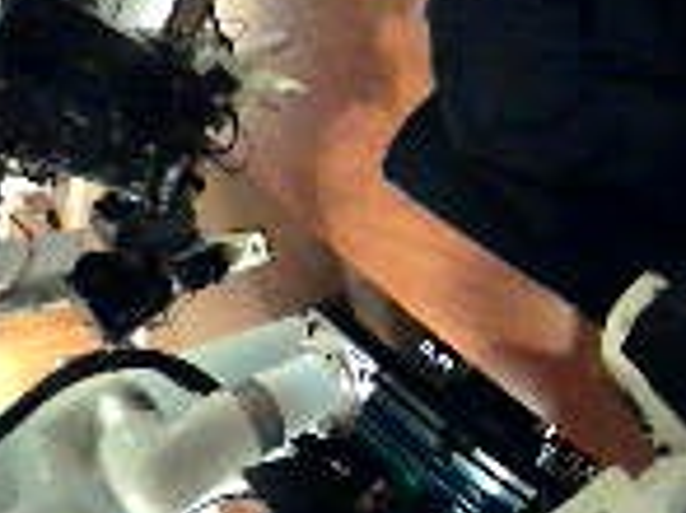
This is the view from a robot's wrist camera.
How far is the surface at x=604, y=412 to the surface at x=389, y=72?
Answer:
About 38 cm
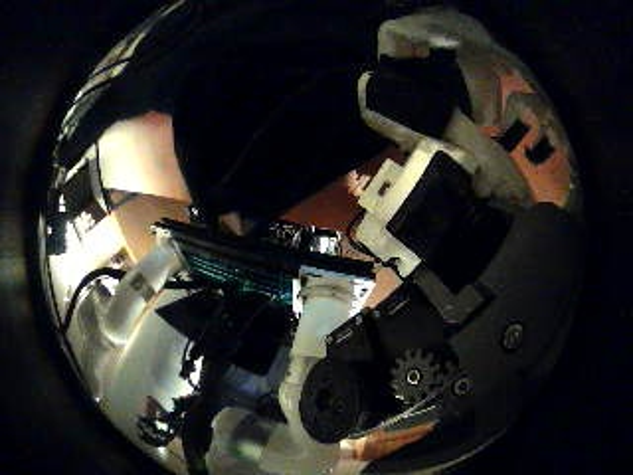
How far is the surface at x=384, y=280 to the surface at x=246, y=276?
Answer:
About 122 cm
